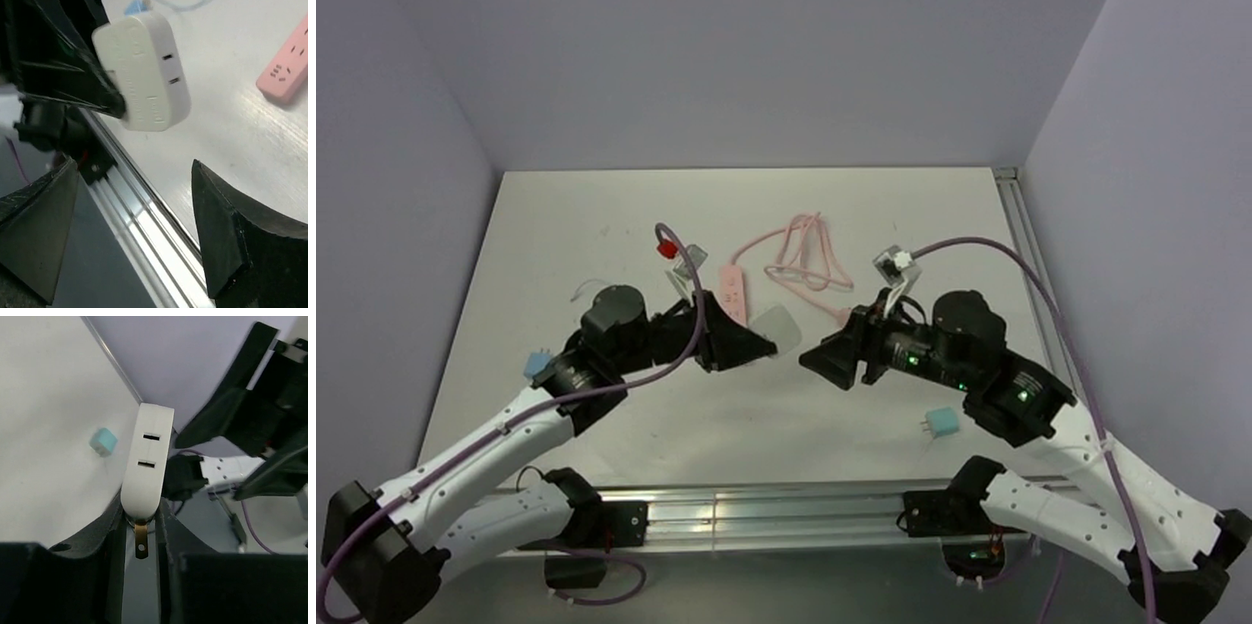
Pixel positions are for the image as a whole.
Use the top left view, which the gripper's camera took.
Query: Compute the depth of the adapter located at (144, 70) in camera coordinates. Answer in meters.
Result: around 0.161 m
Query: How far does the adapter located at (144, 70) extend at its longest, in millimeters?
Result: around 64 mm
